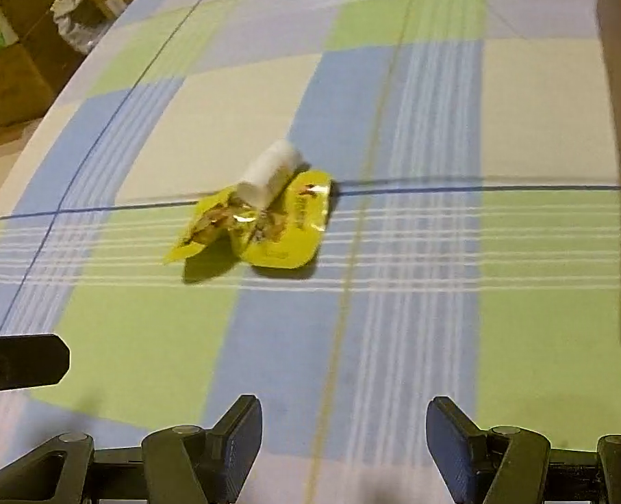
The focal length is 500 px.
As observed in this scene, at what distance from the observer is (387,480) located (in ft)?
0.738

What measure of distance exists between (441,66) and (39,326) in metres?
0.382

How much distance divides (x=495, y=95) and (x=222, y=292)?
0.801 feet

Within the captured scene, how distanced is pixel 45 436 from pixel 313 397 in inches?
7.44

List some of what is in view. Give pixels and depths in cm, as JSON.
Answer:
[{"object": "small white bottle", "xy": [270, 174], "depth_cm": 34.0}]

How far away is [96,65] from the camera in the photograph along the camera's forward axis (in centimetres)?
60.0

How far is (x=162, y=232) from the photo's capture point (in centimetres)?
37.5

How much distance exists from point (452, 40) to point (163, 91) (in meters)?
0.288

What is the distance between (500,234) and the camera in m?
0.289

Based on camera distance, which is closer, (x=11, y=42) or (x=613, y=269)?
(x=613, y=269)

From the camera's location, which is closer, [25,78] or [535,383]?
[535,383]

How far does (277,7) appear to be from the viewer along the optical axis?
0.538m

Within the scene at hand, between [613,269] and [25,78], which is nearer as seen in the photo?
[613,269]

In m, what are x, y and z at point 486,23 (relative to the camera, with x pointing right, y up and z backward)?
(0.156, 0.211, -0.418)

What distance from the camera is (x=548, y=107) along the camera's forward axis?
0.337 meters

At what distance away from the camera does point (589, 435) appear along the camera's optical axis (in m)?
0.205

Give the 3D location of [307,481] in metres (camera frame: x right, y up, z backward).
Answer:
(-0.002, -0.113, -0.235)

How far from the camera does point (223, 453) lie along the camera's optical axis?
3.85 inches
